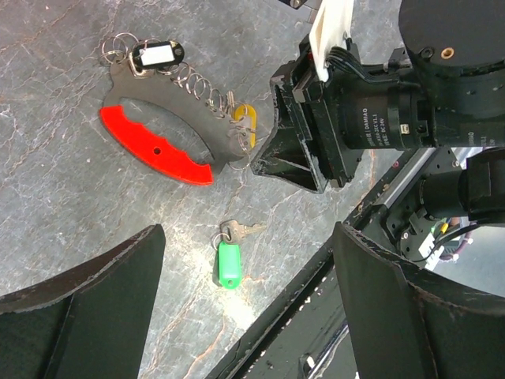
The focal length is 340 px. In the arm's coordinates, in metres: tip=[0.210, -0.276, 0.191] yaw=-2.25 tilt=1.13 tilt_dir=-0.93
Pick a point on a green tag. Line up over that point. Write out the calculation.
Green tag: at (229, 250)
Going straight down, the gripper lands at: (155, 244)
Error right in the picture: about 0.070 m
Error up in the picture: about -0.005 m
Picture right, in the arm's axes = (cos(yaw), sin(yaw)) = (cos(-2.25), sin(-2.25)) = (-0.628, -0.778)
Picture up, in the arm's axes = (-sin(yaw), cos(yaw)) = (0.778, -0.628)
Move = error right * picture right + error up * picture up = 0.070 * (-0.628, -0.778) + (-0.005) * (0.778, -0.628) = (-0.048, -0.051) m
Goal = tip + move = (0.210, -0.276) + (-0.048, -0.051) = (0.162, -0.327) m
Length of the move = sqrt((-0.048)^2 + (-0.051)^2) = 0.070 m
Lined up before the move (within 0.02 m)? 0.070 >= 0.02, so no
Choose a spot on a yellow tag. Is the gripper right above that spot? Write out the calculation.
Yellow tag: at (245, 110)
Going straight down, the gripper lands at: (155, 244)
Error right in the picture: about 0.081 m
Error up in the picture: about 0.139 m
Picture right, in the arm's axes = (cos(yaw), sin(yaw)) = (cos(-2.25), sin(-2.25)) = (-0.628, -0.778)
Picture up, in the arm's axes = (-sin(yaw), cos(yaw)) = (0.778, -0.628)
Move = error right * picture right + error up * picture up = 0.081 * (-0.628, -0.778) + 0.139 * (0.778, -0.628) = (0.057, -0.150) m
Goal = tip + move = (0.210, -0.276) + (0.057, -0.150) = (0.267, -0.426) m
Length of the move = sqrt(0.057^2 + (-0.150)^2) = 0.160 m
Lined up (within 0.02 m)? 0.160 >= 0.02, so no
